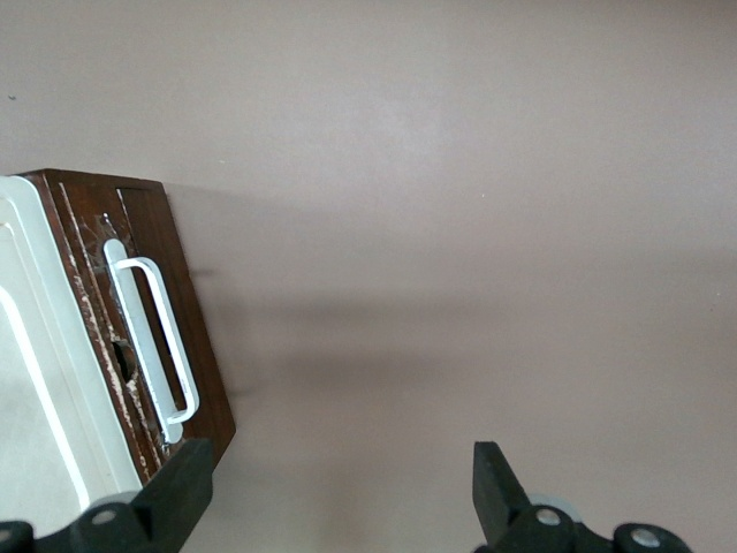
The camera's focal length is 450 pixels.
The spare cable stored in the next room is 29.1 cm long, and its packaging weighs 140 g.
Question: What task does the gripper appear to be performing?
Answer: The gripper appears to be approaching a small door or drawer front, possibly in order to open it.

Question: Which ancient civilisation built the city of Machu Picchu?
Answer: The Inca civilisation

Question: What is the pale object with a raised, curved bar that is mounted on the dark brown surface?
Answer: It is a handle.

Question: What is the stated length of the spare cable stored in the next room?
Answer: The spare cable is stated to be 29.1 cm long.

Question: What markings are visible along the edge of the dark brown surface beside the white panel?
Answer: Pale scratches and chipped patches

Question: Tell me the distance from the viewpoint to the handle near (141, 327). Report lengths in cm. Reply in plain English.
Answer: Its depth is about 43.5 cm.

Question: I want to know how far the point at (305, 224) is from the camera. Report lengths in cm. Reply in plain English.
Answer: Approximately 57.9 cm.

